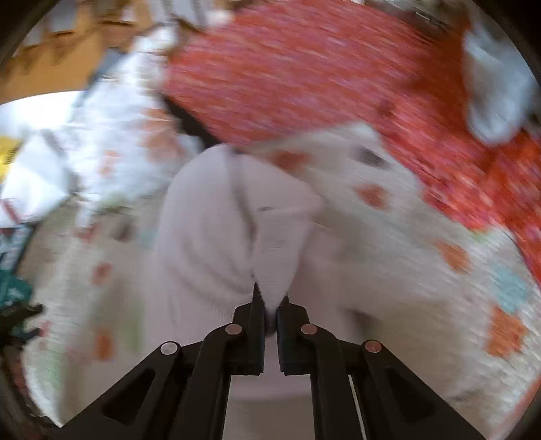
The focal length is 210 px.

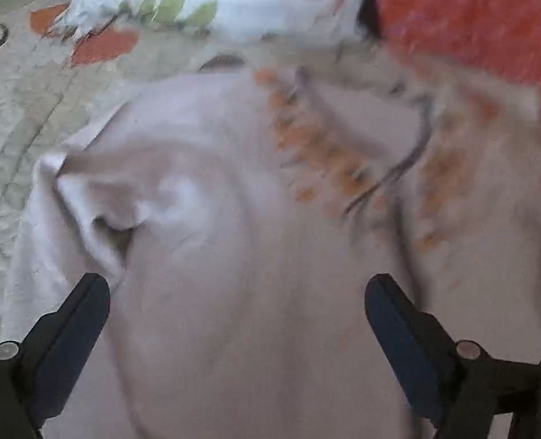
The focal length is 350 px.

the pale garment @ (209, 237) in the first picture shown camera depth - 148 mm
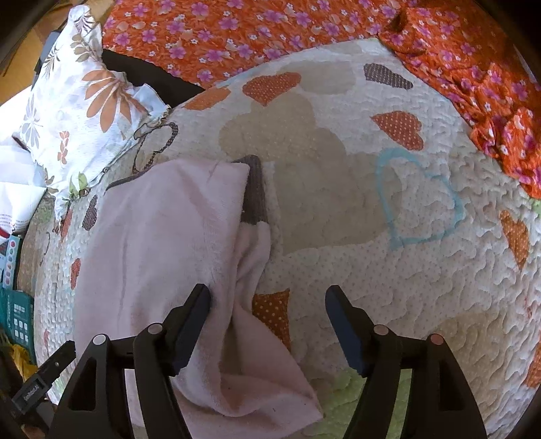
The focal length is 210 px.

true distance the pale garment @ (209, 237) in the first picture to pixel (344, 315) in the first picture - 162 mm
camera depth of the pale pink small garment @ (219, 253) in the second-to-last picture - 239 mm
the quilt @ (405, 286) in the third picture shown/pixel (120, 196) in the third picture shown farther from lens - pixel (120, 196) in the third picture shown
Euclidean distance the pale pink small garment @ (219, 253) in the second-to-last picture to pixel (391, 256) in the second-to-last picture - 135 mm
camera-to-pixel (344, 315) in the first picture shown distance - 203 mm
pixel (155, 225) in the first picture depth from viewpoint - 367 mm
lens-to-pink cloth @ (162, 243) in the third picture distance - 146 mm
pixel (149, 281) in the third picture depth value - 133 mm
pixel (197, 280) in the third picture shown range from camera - 123 mm
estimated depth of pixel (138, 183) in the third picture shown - 208 mm
